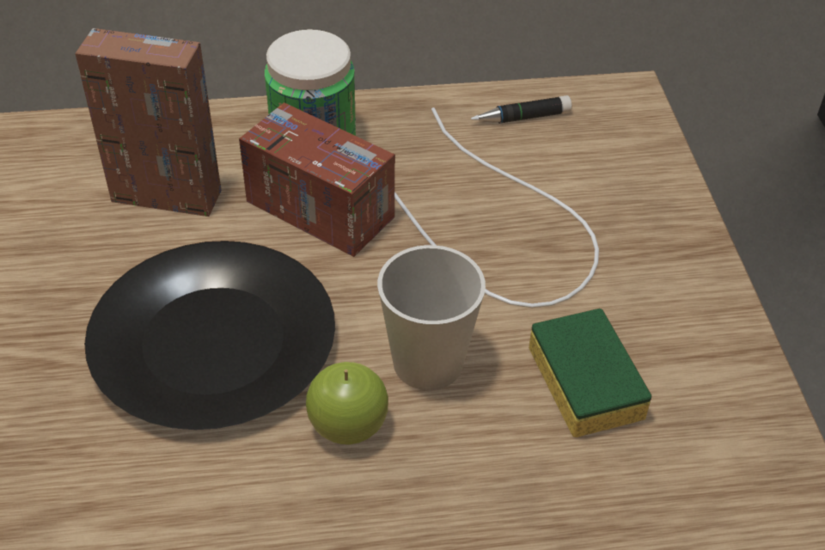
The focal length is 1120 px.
Give me the depth of the sponge located at [589, 372]. 85 cm or so.
Give me the depth of the spot at [223, 89]. 254 cm or so.
Give me the depth of the spot at [741, 354]. 90 cm or so.
Give me the depth of the plate located at [210, 335]. 90 cm or so.
Give me the depth of the spot at [388, 508]. 80 cm or so.
Give me the depth of the marker located at [527, 110]. 109 cm or so.
depth check: the spot at [102, 490] beyond the spot at [556, 276]? No.
Please compare the spot at [616, 106] and the spot at [364, 85] and say which is nearer to the camera. That's the spot at [616, 106].
